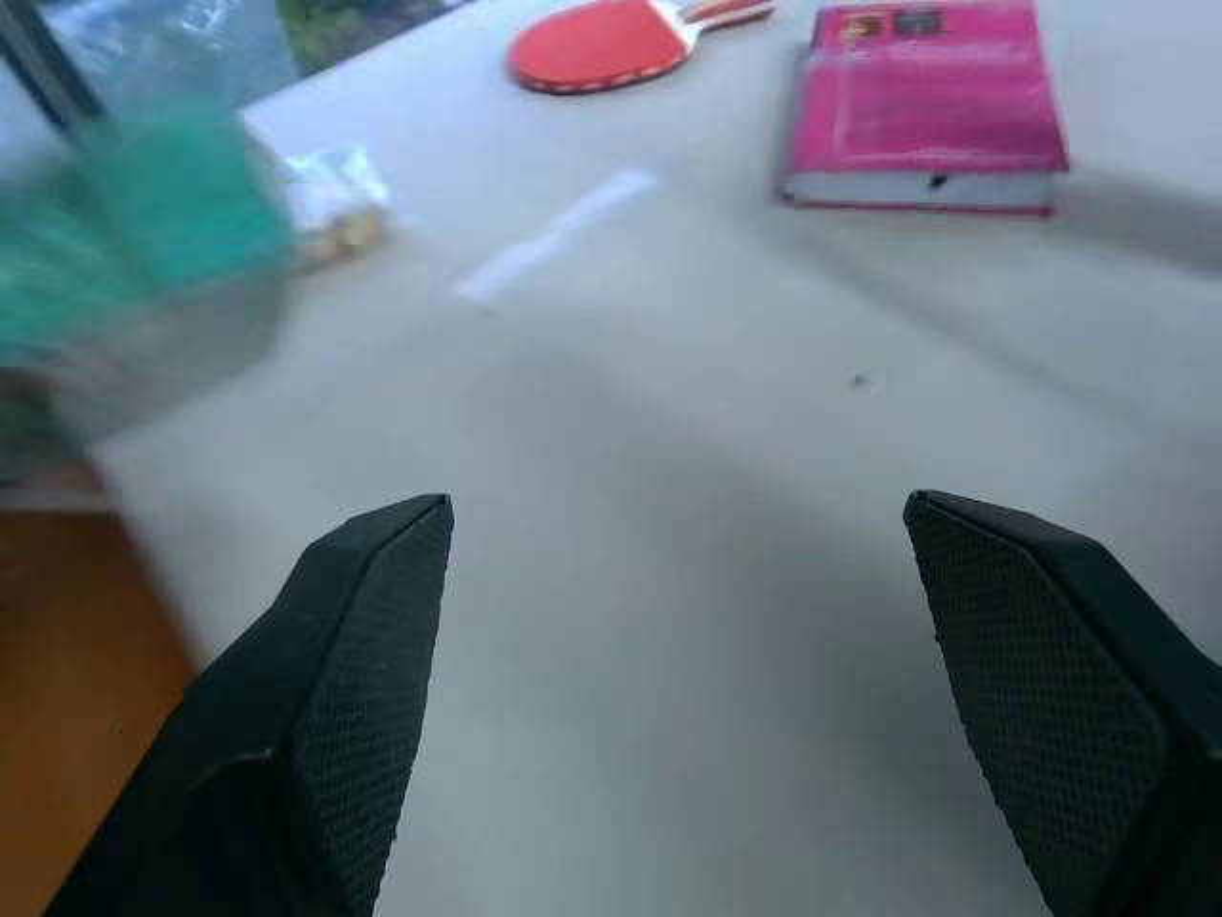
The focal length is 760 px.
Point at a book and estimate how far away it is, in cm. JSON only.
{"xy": [905, 104], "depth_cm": 46.3}
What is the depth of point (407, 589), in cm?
8.1
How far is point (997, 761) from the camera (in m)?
0.08
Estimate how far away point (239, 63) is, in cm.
87.1
